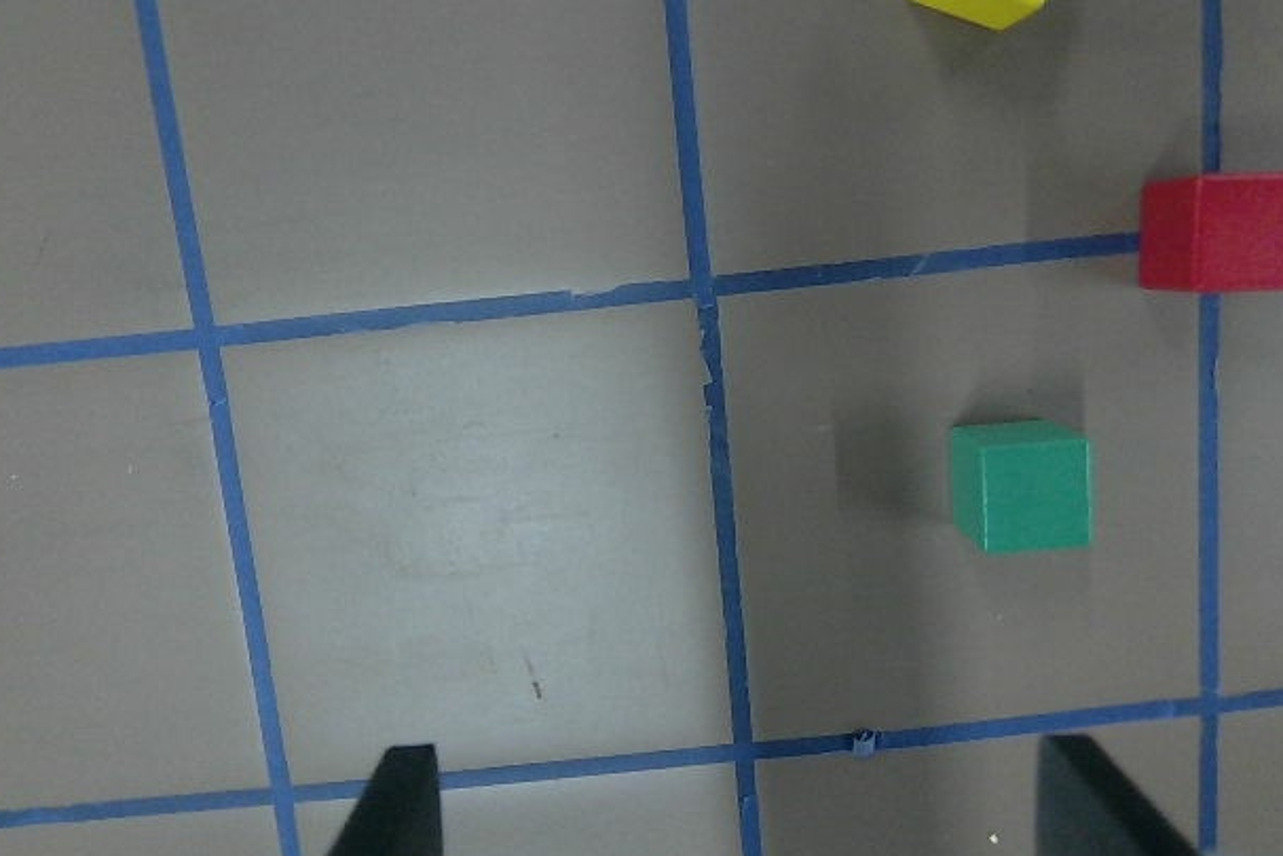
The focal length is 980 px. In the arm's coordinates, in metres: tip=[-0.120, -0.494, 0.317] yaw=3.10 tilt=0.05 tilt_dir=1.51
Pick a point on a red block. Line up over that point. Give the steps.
Red block: pixel (1220, 231)
Spot straight below the gripper: (681, 423)
Error right in the image ~ 0.228 m
Error up in the image ~ 0.090 m
Image right, in the arm's axes = (cos(yaw), sin(yaw)) = (cos(3.10), sin(3.10)) = (-0.999, 0.042)
Image up, in the arm's axes = (-sin(yaw), cos(yaw)) = (-0.042, -0.999)
Move = error right * image right + error up * image up = 0.228 * (-0.999, 0.042) + 0.090 * (-0.042, -0.999) = (-0.232, -0.080) m
Target = tip + move = (-0.120, -0.494) + (-0.232, -0.080) = (-0.352, -0.574) m
Distance to move = sqrt((-0.232)**2 + (-0.080)**2) = 0.245 m
Already lined up (within 0.02 m)? 0.245 >= 0.02, so no
